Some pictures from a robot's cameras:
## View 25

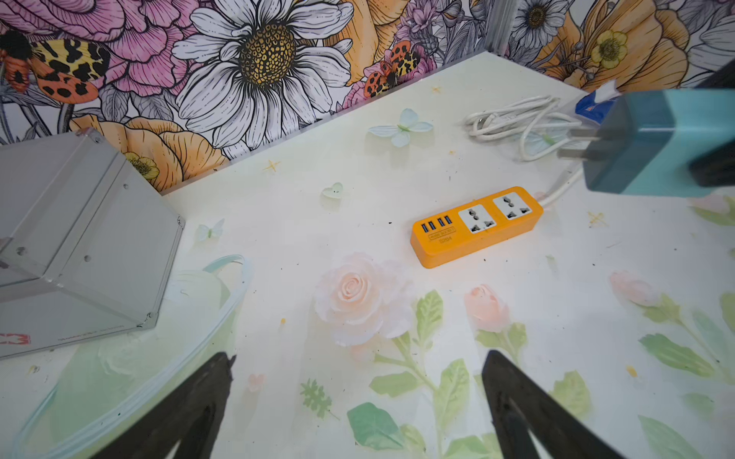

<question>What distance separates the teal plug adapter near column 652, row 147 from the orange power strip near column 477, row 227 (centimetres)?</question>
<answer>21.5 cm.</answer>
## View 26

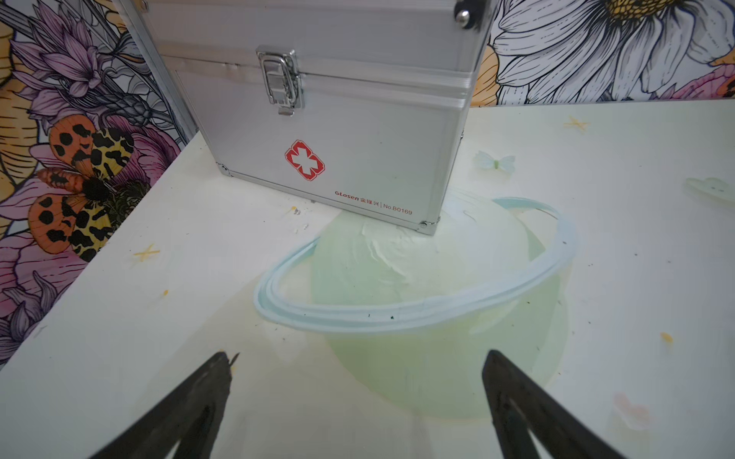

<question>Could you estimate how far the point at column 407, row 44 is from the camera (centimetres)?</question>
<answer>13.6 cm.</answer>
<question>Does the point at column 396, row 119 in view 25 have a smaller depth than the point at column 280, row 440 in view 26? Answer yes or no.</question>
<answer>No.</answer>
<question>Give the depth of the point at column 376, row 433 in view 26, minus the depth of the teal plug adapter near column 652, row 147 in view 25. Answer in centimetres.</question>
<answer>3.8 cm.</answer>
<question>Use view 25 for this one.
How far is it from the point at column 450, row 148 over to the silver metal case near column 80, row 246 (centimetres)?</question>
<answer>49.0 cm.</answer>
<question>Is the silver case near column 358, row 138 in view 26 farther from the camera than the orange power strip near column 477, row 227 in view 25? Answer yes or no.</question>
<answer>No.</answer>
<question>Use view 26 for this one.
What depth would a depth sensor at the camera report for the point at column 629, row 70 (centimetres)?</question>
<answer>37.9 cm.</answer>
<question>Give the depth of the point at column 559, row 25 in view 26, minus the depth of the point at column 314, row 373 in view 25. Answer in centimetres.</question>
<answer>7.6 cm.</answer>
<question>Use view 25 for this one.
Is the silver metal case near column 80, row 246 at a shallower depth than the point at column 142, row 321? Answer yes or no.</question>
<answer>Yes.</answer>
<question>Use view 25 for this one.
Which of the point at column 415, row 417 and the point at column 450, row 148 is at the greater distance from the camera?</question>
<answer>The point at column 450, row 148.</answer>
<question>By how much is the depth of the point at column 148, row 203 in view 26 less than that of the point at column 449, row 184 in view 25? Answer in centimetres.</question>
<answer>12.5 cm.</answer>
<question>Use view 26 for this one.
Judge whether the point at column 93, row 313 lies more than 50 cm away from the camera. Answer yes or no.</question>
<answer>No.</answer>
